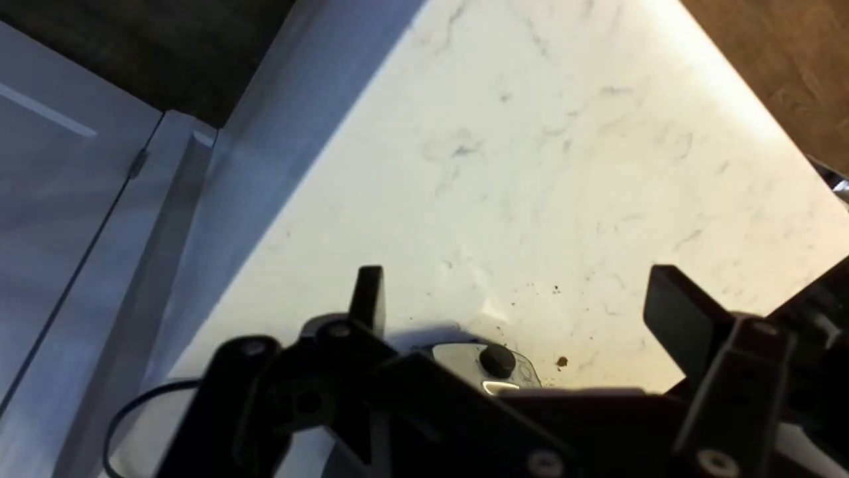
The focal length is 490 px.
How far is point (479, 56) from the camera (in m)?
0.29
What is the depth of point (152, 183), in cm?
90.3
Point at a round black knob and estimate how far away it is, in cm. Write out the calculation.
Location: (496, 357)
Opposite edges: (483, 350), (512, 371)
Span in the image = sqrt((512 - 483)^2 + (371 - 350)^2) = 36 px
Physical span ≈ 2.8 cm
Depth = focal length * physical span / span in the image = 490 * 2.8 / 36 = 38.1 cm
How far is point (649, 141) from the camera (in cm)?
34.8
